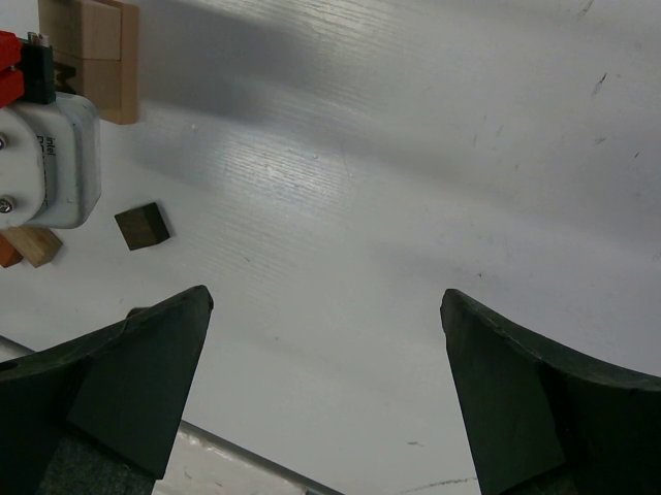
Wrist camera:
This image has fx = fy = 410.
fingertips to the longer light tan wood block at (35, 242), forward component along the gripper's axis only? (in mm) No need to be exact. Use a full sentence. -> Looking down the gripper's axis, the fingertips are behind the longer light tan wood block at (35, 242) by 133 mm.
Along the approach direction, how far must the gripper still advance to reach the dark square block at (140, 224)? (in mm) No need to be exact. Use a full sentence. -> The approach depth from the fingertips to the dark square block at (140, 224) is about 121 mm.
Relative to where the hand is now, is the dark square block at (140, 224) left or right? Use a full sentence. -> Aligning the TCP with the dark square block at (140, 224) requires a shift to the left.
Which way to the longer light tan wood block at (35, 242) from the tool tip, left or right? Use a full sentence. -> To grasp the longer light tan wood block at (35, 242), the jaws have to slide left.
